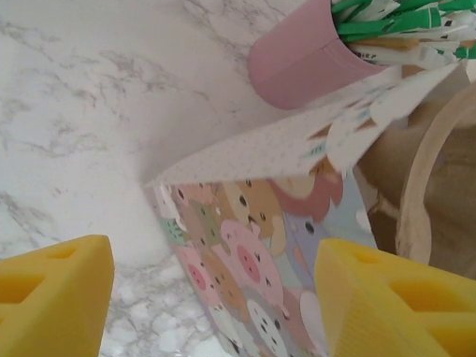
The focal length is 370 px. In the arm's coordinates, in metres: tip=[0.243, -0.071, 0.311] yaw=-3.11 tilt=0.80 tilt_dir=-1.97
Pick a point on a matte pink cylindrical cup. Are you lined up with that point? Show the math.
Matte pink cylindrical cup: at (301, 62)
Going straight down, the gripper lands at: (96, 226)
Offset right in the image ~ 0.179 m
Offset up in the image ~ 0.168 m
Image right, in the arm's axes = (cos(yaw), sin(yaw)) = (cos(-3.11), sin(-3.11)) = (-1.000, -0.032)
Image up, in the arm's axes = (-sin(yaw), cos(yaw)) = (0.032, -1.000)
Move = offset right * image right + offset up * image up = 0.179 * (-1.000, -0.032) + 0.168 * (0.032, -1.000) = (-0.174, -0.174) m
New position = tip + move = (0.243, -0.071) + (-0.174, -0.174) = (0.069, -0.245) m
Distance to move = sqrt((-0.174)**2 + (-0.174)**2) = 0.246 m
Lined up (within 0.02 m)? 0.246 >= 0.02, so no
